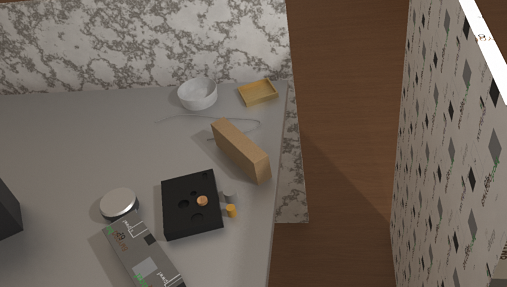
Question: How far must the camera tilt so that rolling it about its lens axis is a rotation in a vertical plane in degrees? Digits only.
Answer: 42

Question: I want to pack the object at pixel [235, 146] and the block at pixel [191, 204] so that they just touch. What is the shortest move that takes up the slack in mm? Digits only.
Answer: 60

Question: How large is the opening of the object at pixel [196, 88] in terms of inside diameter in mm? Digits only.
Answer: 111

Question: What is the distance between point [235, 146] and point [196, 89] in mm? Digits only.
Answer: 378

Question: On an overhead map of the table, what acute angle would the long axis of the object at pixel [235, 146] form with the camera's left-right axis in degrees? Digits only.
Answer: 55

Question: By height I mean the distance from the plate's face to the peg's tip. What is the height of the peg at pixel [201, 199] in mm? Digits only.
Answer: 7

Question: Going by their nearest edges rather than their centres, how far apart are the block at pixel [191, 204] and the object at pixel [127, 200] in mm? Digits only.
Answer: 58

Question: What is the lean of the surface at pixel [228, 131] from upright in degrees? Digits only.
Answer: 90

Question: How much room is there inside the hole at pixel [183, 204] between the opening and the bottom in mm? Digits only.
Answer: 9

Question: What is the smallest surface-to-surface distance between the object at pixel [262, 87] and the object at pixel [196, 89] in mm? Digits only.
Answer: 58

